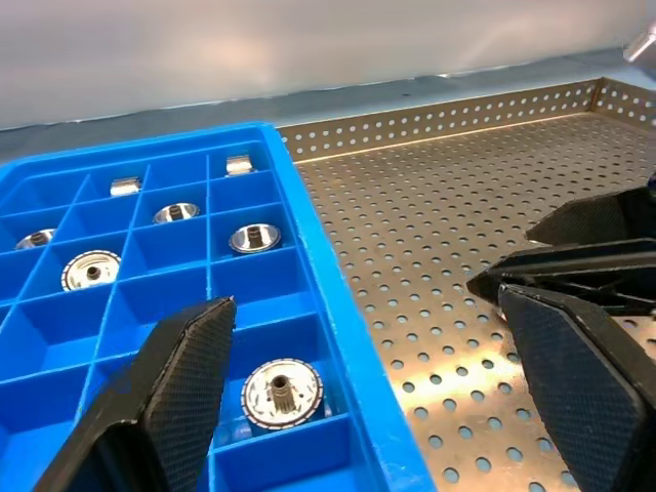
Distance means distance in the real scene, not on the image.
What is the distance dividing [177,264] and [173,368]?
217 millimetres

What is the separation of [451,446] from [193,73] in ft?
1.873

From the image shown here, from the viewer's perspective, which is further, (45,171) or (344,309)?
(45,171)

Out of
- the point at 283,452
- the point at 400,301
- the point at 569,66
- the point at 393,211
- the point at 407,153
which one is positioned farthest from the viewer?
the point at 569,66

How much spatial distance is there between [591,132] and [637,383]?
53.9cm

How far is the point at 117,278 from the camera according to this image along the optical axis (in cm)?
22.0

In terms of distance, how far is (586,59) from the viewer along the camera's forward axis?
662 mm

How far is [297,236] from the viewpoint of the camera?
0.219m

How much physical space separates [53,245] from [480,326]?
27.1cm

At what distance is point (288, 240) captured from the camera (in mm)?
258

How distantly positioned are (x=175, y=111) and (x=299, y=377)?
527 millimetres

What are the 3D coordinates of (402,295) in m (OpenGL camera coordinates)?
(0.052, -0.034, -0.283)

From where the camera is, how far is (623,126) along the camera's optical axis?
1.639ft

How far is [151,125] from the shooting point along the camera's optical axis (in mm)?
546

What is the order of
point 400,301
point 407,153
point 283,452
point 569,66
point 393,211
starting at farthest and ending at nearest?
point 569,66 → point 407,153 → point 393,211 → point 400,301 → point 283,452

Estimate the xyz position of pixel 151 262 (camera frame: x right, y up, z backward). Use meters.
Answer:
(-0.117, -0.010, -0.267)

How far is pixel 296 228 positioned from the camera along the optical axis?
0.220 m

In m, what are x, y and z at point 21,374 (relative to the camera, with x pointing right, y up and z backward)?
(-0.150, -0.062, -0.196)

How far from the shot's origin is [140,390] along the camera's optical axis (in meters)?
0.063

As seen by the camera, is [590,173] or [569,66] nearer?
[590,173]

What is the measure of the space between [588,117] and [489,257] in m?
0.351

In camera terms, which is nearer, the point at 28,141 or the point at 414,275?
the point at 414,275

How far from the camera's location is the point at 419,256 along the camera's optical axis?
318 millimetres
